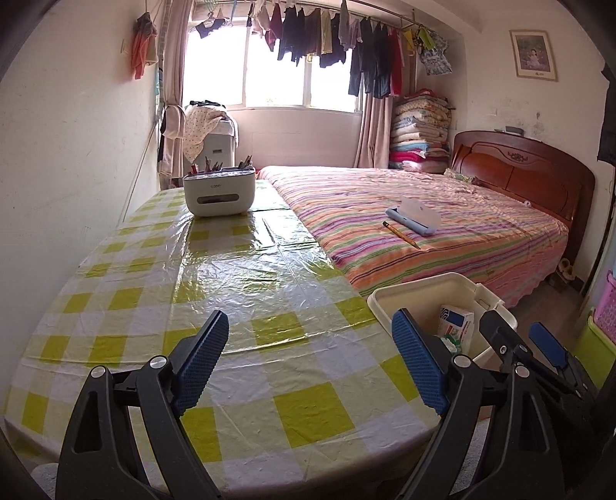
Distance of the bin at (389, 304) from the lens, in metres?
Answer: 0.330 metres
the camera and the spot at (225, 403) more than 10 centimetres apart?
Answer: yep
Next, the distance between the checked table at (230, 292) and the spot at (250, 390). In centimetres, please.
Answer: 16.5 centimetres
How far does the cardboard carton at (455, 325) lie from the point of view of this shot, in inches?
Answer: 13.2 inches
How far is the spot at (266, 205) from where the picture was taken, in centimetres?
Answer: 71.6 centimetres
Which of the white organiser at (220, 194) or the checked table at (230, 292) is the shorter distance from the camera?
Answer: the checked table
